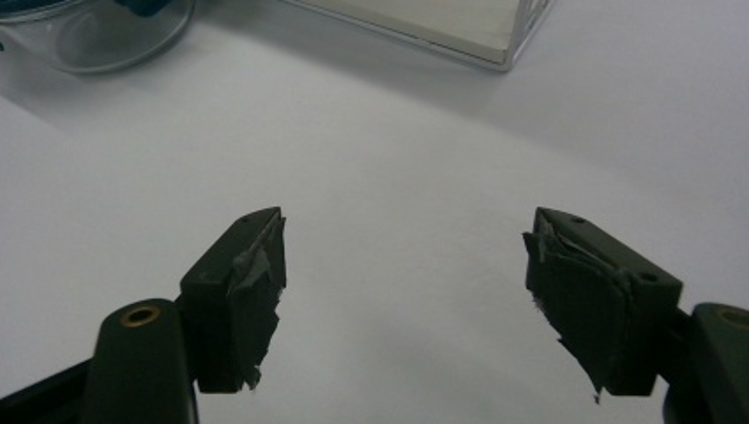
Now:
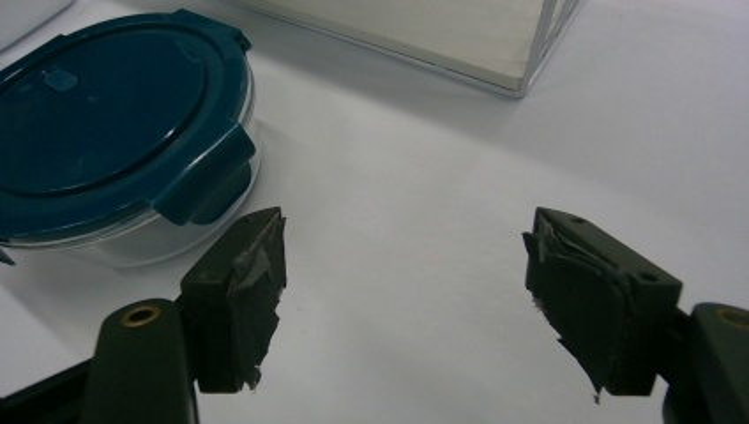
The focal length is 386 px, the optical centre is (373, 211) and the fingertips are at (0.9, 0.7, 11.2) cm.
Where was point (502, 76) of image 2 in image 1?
[486, 49]
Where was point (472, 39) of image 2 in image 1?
[456, 10]
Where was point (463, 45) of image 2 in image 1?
[447, 16]
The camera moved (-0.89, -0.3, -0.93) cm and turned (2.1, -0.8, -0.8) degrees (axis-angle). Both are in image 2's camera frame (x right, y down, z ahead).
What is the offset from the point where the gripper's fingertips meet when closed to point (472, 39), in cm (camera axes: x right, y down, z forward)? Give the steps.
Same point in image 1: (456, 10)
Lens distortion: small, but there's too little parallax to triangulate reliably
Estimated depth ≈ 26.4 cm
Right of the camera = (x − centre x) × depth / focal length = (472 − 373) × 26.4 / 386 = 6.8 cm
Down from the camera = (y − centre y) × depth / focal length = (39 − 211) × 26.4 / 386 = -11.8 cm
From the fingertips = (right, down, depth) − fingertips = (6.8, -11.8, 26.4) − (0.9, 0.7, 11.2) = (5.9, -12.5, 15.2) cm
Between the fingers? no
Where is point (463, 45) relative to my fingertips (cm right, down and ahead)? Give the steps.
Same point in image 1: (447, 16)
Lens distortion: small
With the camera's turn undone = (447, 16) rotated by (-2.1, 0.8, 0.8) degrees = (454, 34)
Parallax in y = 34 − 45 = -11 px
Pixels from centre = 34 − 211 = -177 px
Depth = (focal length × move down − pixels from centre × move ahead) / parallax = (386 × (-0.3) − (-177) × (-0.93)) / (-11) = (-115.8 − 164.61) / (-11) = -280.41 / (-11) = 25.5 cm
Right of the camera = (x − centre x) × depth / focal length = (463 − 373) × 25.5 / 386 = 5.9 cm
Down from the camera = (y − centre y) × depth / focal length = (45 − 211) × 25.5 / 386 = -11.0 cm
From the fingertips = (right, down, depth) − fingertips = (5.9, -11.0, 25.5) − (0.9, 0.7, 11.2) = (5.0, -11.7, 14.3) cm
Between the fingers? no
